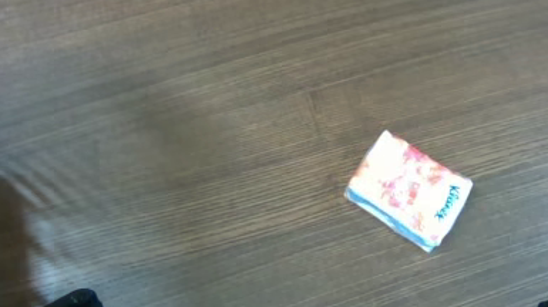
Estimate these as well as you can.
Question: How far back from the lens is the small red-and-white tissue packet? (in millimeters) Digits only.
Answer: 316

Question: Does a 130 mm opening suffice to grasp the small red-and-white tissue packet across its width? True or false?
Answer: True.

